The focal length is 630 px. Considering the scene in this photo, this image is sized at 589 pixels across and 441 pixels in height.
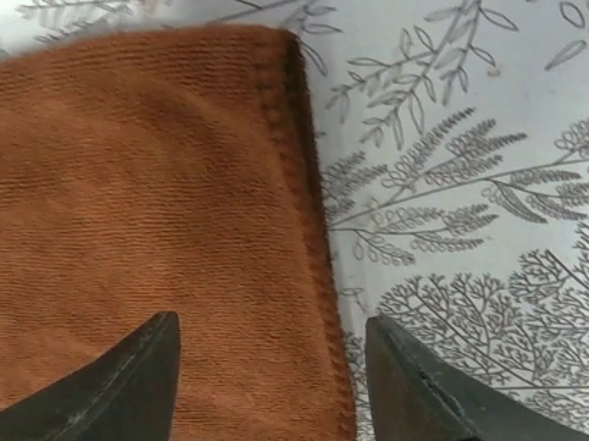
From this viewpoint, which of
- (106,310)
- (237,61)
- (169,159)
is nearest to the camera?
(237,61)

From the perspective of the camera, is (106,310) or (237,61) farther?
(106,310)

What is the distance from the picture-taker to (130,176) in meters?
0.173

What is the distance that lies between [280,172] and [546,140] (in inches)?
2.53

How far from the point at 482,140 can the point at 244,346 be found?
9.0cm

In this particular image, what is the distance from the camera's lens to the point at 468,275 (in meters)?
0.170

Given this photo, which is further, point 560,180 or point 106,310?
point 106,310

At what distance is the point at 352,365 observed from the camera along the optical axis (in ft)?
0.621

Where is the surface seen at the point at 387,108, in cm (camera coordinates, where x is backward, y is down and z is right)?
(-15.5, -2.7, 2.3)

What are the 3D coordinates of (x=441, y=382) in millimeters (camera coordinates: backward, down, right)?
(-98, 26, 23)

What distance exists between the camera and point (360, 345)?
0.186m

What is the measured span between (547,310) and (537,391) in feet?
0.091

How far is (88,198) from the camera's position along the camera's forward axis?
0.588 ft

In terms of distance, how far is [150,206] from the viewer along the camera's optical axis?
0.176m

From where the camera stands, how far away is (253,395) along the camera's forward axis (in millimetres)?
193

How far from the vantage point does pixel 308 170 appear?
0.158 metres

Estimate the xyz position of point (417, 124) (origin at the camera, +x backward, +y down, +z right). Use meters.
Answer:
(-0.156, -0.023, 0.030)

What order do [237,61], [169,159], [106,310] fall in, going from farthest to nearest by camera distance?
1. [106,310]
2. [169,159]
3. [237,61]

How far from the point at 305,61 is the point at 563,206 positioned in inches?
2.88

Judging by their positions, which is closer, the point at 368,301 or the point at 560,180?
the point at 560,180

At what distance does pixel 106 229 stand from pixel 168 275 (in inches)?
0.90

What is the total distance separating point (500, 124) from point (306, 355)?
8.3 centimetres

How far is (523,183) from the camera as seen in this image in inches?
6.17
